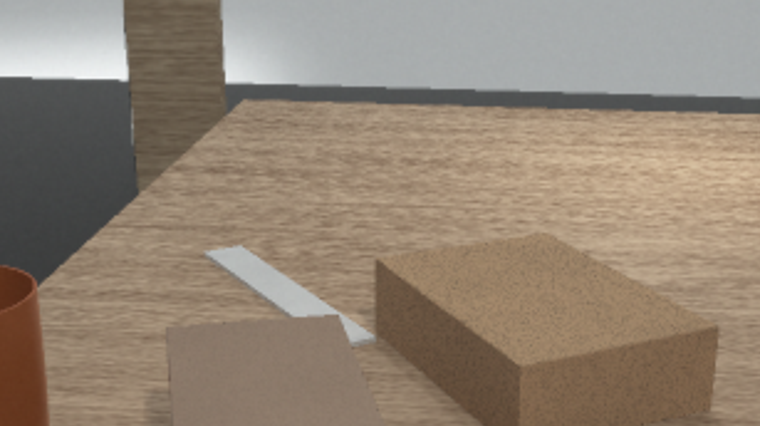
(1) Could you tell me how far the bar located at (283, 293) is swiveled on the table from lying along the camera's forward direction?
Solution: approx. 30 deg
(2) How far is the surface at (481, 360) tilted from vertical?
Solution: approx. 0 deg
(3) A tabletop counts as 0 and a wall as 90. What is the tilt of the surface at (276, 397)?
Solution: approx. 0 deg
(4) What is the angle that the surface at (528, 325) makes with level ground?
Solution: approx. 0 deg
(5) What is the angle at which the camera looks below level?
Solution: approx. 17 deg
